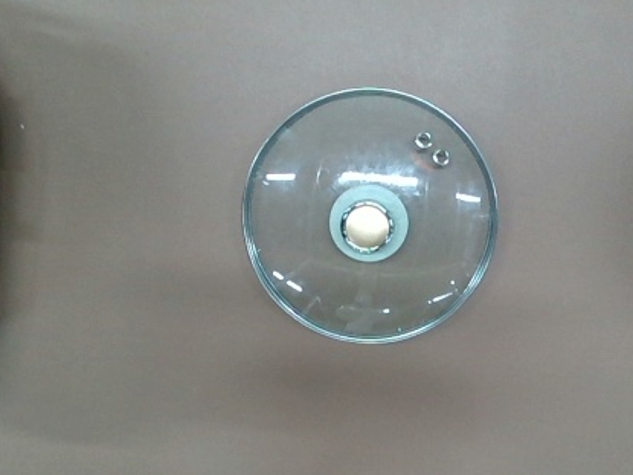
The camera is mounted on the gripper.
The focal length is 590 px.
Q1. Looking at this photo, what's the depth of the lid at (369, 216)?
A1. 515 mm

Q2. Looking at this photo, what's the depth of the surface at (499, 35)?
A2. 521 mm

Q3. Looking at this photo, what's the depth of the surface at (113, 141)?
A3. 576 mm

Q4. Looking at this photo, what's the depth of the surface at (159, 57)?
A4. 560 mm

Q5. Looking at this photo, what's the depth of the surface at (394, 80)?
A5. 538 mm

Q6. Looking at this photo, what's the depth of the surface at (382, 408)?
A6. 582 mm

